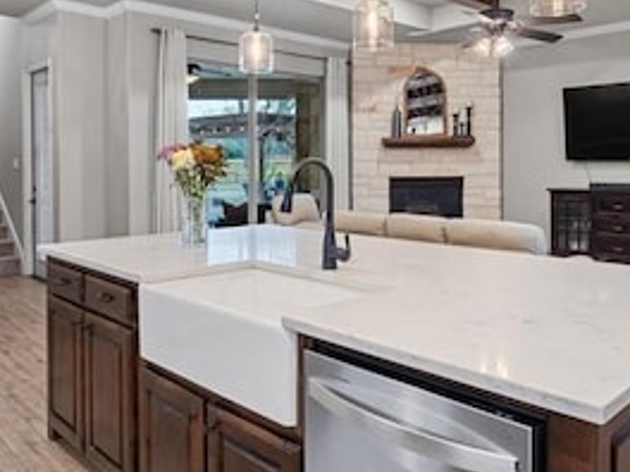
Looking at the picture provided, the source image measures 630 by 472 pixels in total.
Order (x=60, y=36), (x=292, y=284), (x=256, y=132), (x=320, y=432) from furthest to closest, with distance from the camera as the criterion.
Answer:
(x=256, y=132), (x=60, y=36), (x=292, y=284), (x=320, y=432)

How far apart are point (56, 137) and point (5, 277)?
200cm

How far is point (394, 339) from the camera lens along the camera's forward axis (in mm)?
1439

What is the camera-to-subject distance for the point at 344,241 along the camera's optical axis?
2903mm

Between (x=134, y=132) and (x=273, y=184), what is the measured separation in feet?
6.94

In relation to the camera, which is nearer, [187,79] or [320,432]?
[320,432]

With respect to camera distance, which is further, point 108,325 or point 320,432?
point 108,325

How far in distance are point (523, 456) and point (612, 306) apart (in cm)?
72

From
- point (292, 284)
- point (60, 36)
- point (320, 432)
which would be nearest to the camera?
point (320, 432)

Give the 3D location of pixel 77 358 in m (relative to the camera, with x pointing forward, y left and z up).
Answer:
(2.84, 0.98, -0.49)

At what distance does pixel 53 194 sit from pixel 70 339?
4175 millimetres

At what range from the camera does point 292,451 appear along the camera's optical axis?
1.72 metres

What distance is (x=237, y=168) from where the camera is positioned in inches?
297

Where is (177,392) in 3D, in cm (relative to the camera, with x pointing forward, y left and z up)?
(215, 43, -48)

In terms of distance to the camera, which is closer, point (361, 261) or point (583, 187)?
point (361, 261)

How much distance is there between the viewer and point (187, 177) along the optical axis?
2968mm

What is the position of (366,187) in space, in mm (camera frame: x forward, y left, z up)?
(8170, -679, 660)

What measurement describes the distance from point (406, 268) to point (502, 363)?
1.19 m

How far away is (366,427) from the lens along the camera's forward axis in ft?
4.72

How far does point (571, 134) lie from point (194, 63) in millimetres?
4269

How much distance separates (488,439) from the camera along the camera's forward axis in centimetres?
123

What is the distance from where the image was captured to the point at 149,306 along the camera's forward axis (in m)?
2.26

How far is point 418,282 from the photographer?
215 centimetres
